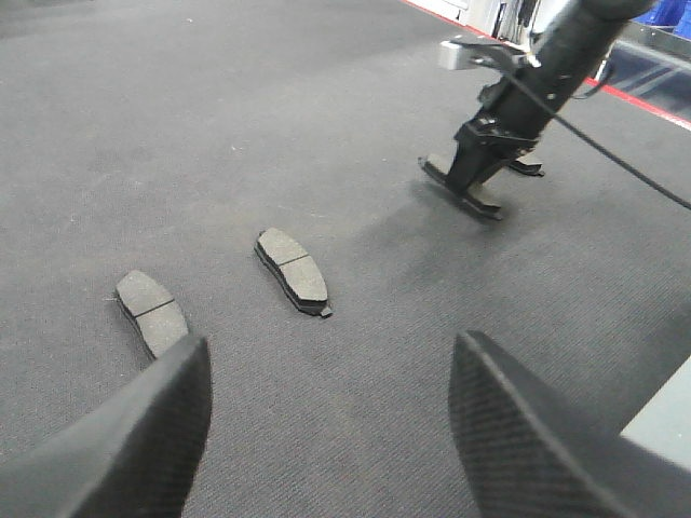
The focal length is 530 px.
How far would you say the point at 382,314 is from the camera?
456mm

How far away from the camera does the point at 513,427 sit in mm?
90

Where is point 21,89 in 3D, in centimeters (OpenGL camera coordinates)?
(-39.2, 18.6, -68.2)

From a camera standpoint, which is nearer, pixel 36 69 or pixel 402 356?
pixel 402 356

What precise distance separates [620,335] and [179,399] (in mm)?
467

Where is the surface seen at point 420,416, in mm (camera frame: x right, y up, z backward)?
(65, -131, -387)

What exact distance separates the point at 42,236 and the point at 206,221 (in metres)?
0.143

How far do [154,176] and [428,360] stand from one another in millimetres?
343

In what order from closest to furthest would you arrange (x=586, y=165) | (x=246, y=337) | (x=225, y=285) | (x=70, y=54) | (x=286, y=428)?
1. (x=286, y=428)
2. (x=246, y=337)
3. (x=225, y=285)
4. (x=586, y=165)
5. (x=70, y=54)

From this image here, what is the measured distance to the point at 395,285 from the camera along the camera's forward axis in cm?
48.4

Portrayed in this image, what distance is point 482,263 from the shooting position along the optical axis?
51.8 centimetres

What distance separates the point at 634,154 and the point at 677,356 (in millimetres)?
345

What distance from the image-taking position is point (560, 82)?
1.542 ft

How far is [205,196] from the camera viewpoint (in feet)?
1.808

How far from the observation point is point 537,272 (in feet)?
1.696

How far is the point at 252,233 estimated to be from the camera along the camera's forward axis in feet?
1.691

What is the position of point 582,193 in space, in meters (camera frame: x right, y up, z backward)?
(0.297, 0.050, -0.631)

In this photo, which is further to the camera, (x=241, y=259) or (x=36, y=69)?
(x=36, y=69)

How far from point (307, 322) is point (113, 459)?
369 millimetres

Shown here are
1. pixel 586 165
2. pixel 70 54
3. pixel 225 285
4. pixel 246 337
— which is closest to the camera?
pixel 246 337

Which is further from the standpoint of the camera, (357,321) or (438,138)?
(438,138)

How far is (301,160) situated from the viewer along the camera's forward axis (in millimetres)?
623

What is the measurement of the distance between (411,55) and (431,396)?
2.189ft
